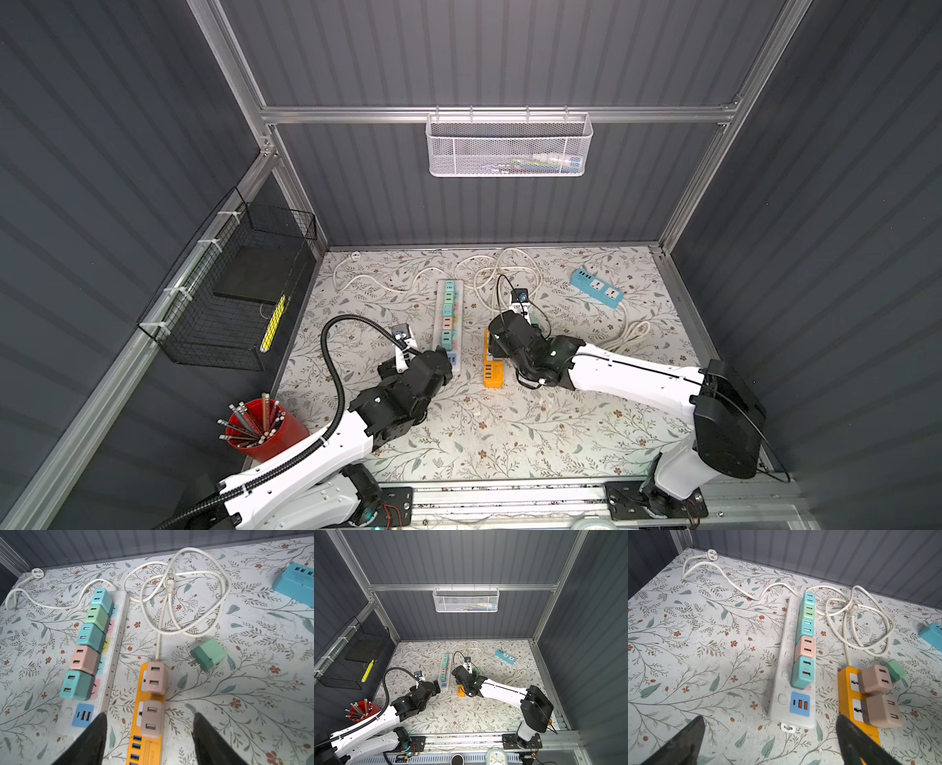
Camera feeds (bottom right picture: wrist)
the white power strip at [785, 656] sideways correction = right by 3.2 centimeters
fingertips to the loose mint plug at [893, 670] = 34.1 centimeters
